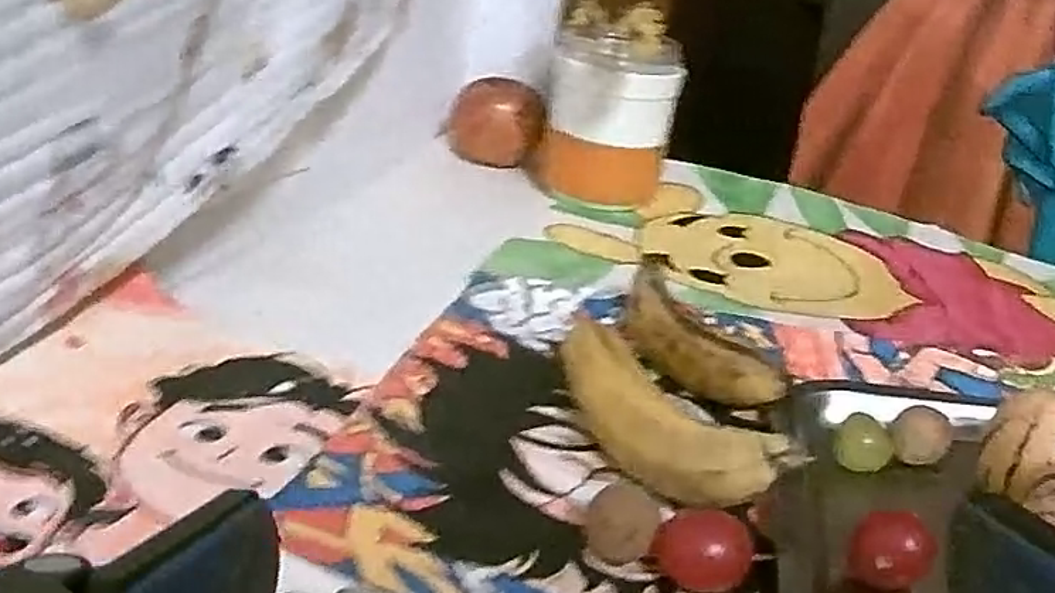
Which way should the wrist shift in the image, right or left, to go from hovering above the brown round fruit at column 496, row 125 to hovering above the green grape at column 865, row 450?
Right
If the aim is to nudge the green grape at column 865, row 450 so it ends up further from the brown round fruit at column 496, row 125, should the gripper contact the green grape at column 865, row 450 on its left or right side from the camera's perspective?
Left
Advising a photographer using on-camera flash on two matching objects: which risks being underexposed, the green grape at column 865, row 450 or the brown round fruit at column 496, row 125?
The brown round fruit
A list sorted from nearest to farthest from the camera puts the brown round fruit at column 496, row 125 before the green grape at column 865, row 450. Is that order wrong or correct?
Wrong
